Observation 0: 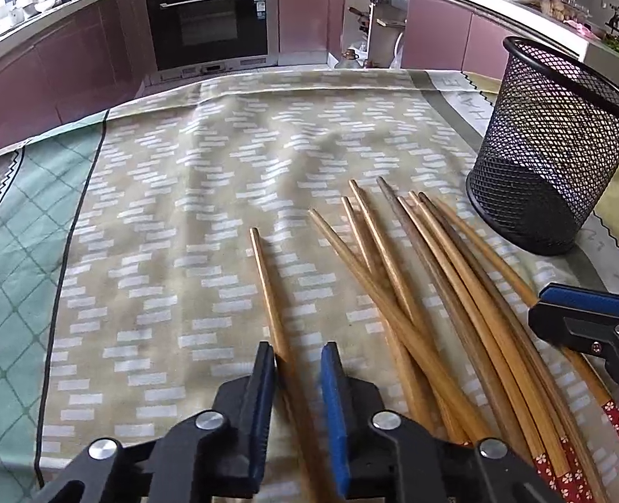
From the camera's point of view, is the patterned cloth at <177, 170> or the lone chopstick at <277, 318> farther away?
It would be the patterned cloth.
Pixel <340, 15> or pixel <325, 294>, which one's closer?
I'd say pixel <325, 294>.
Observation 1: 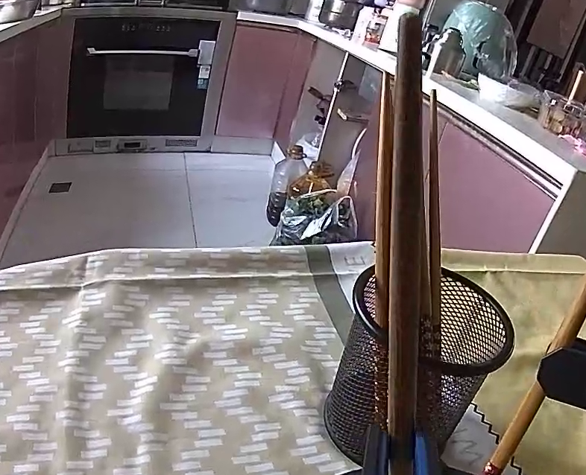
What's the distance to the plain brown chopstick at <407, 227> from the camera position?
I'd say 9.5 centimetres.
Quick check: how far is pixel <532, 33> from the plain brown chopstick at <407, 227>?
Somewhere around 396.1 centimetres.
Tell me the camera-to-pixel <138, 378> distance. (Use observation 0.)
12.0 centimetres from the camera.
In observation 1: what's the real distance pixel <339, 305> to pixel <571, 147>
roughly 81.6 centimetres
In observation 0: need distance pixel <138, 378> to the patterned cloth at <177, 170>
roughly 13.0 centimetres
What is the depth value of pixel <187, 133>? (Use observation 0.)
About 22.9 centimetres from the camera.
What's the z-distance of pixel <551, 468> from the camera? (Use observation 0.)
It's 9.2 centimetres away.
